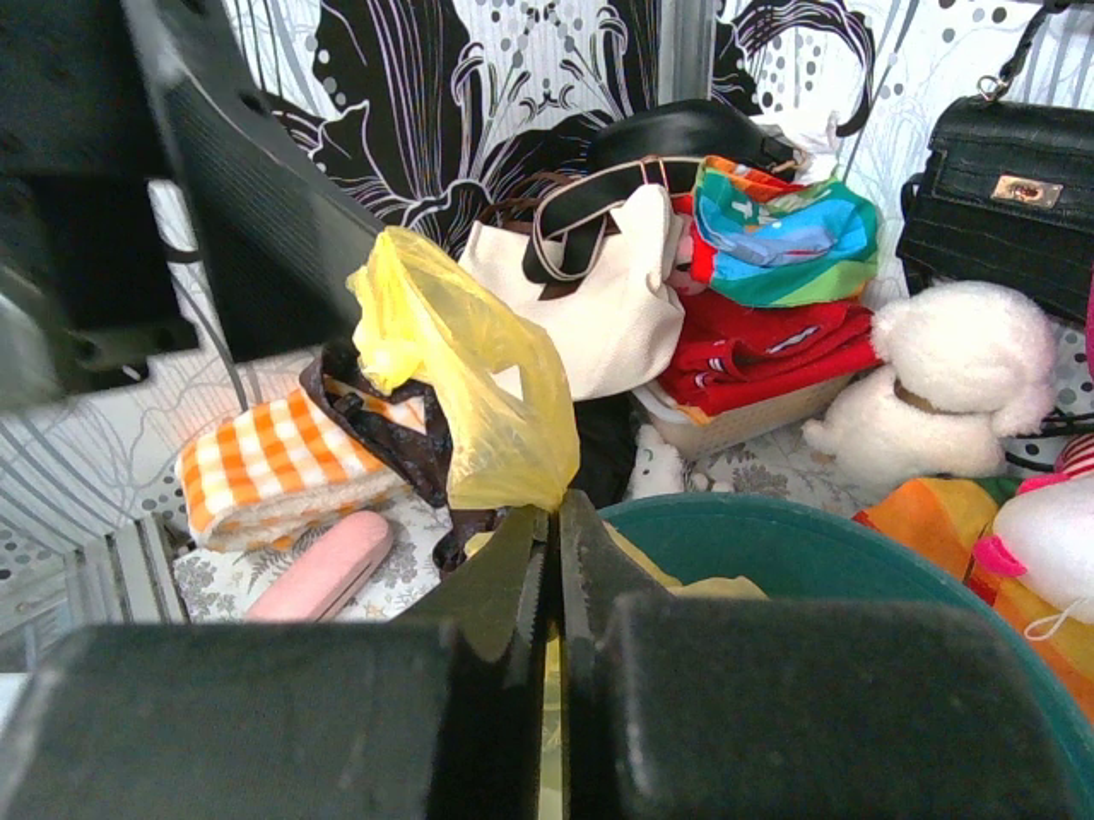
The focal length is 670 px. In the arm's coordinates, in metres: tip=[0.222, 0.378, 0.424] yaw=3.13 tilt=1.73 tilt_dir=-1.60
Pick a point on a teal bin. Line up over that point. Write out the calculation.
Teal bin: at (799, 550)
Spot straight below the gripper: (549, 501)
Offset right in the image ≈ 0.101 m
Offset up in the image ≈ 0.093 m, ignoring height (the point only appears below the landing spot because of the viewpoint)
Image right, in the arm's axes = (cos(yaw), sin(yaw)) = (cos(3.13), sin(3.13)) = (-1.000, 0.012)
Image up, in the arm's axes = (-sin(yaw), cos(yaw)) = (-0.012, -1.000)
Move = offset right * image right + offset up * image up = 0.101 * (-1.000, 0.012) + 0.093 * (-0.012, -1.000) = (-0.102, -0.092) m
Target = tip + move = (0.222, 0.378) + (-0.102, -0.092) = (0.120, 0.286) m
Distance to move = sqrt((-0.102)^2 + (-0.092)^2) = 0.137 m
Lined up before the move (within 0.02 m)? 0.137 >= 0.02, so no
